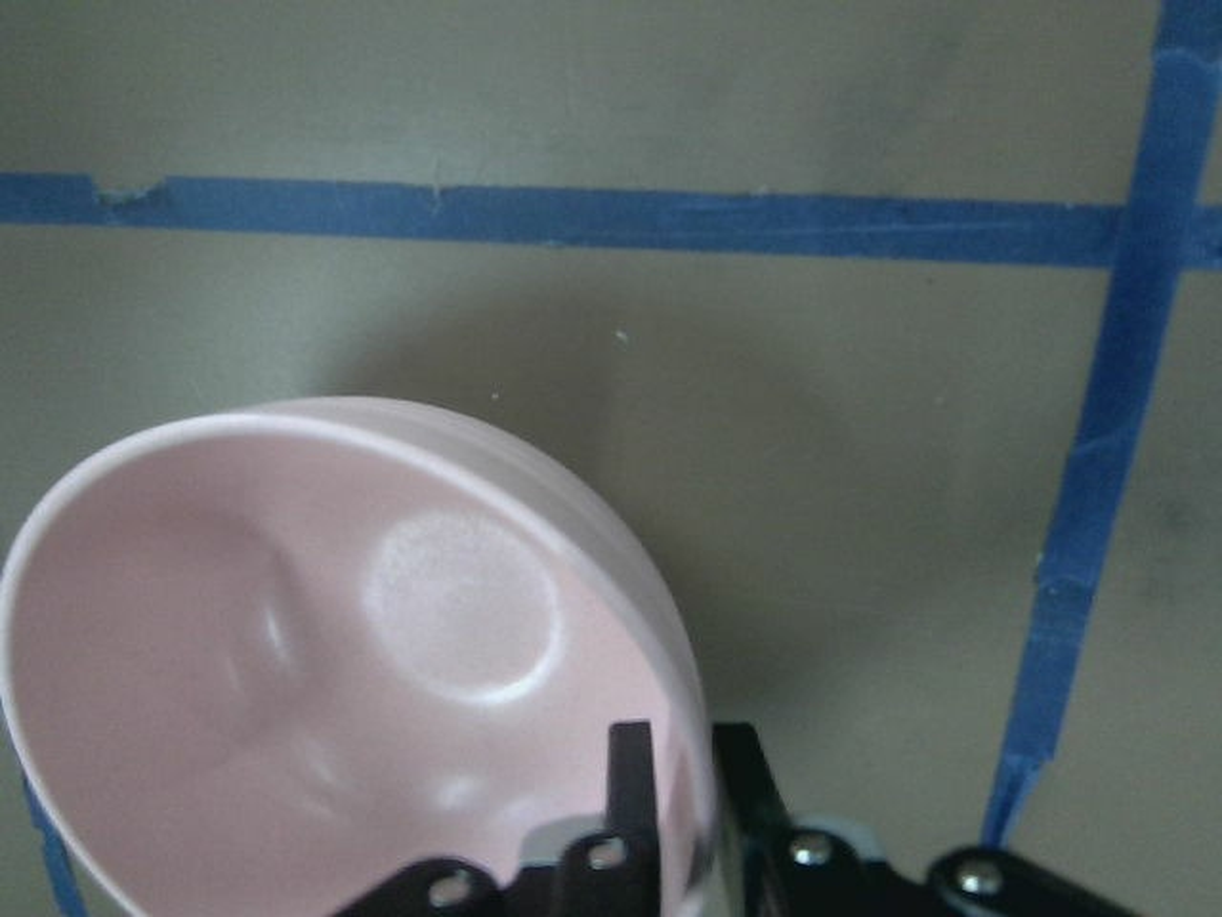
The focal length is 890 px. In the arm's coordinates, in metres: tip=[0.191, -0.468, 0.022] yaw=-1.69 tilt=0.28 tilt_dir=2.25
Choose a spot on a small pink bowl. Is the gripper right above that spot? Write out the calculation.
Small pink bowl: at (329, 640)
Where the gripper would land: (681, 781)
Offset right in the image ≈ -0.078 m
Offset up in the image ≈ 0.011 m
Image right, in the arm's axes = (cos(yaw), sin(yaw)) = (cos(-1.69), sin(-1.69)) = (-0.119, -0.993)
Image up, in the arm's axes = (-sin(yaw), cos(yaw)) = (0.993, -0.119)
Move = offset right × image right + offset up × image up = -0.078 × (-0.119, -0.993) + 0.011 × (0.993, -0.119) = (0.020, 0.076) m
Goal = tip + move = (0.191, -0.468) + (0.020, 0.076) = (0.211, -0.392) m
Length of the move = √(0.020² + 0.076²) = 0.079 m
Lined up (within 0.02 m)? 0.079 ≥ 0.02, so no
